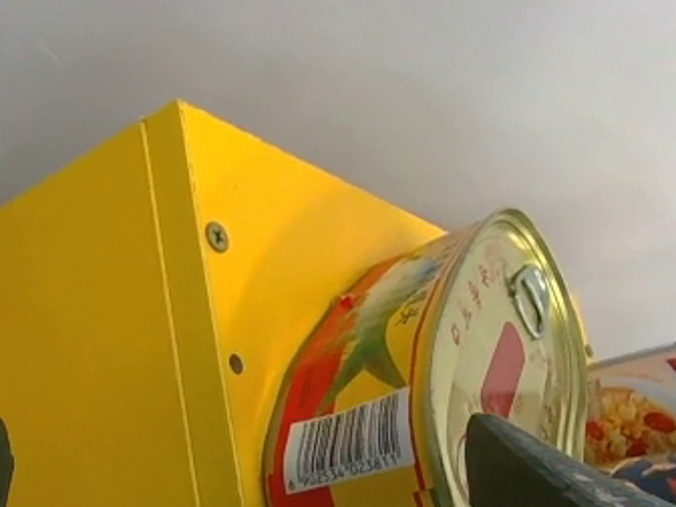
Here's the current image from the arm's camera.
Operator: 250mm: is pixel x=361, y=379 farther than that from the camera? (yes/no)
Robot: no
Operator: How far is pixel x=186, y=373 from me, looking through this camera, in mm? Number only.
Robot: 180
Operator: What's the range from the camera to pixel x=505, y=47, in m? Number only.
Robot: 0.43
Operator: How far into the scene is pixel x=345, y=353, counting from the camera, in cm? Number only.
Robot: 19
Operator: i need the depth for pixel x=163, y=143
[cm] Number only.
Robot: 20
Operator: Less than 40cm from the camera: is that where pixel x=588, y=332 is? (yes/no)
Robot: no
